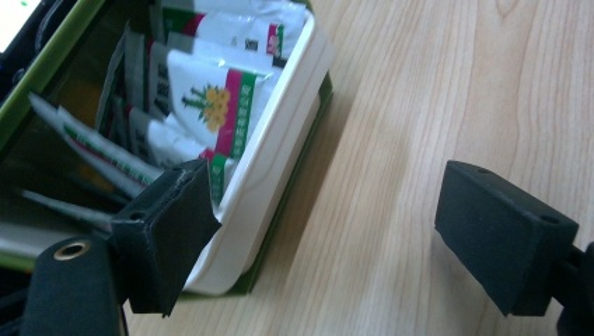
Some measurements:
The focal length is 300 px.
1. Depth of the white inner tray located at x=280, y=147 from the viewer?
I'd estimate 147 millimetres.
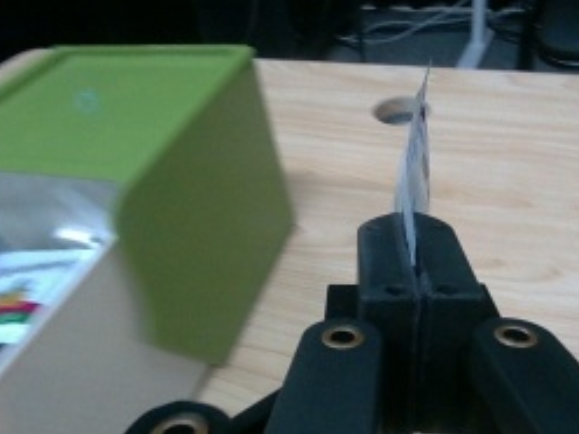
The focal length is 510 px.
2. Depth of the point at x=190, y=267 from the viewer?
I'd estimate 242 millimetres.
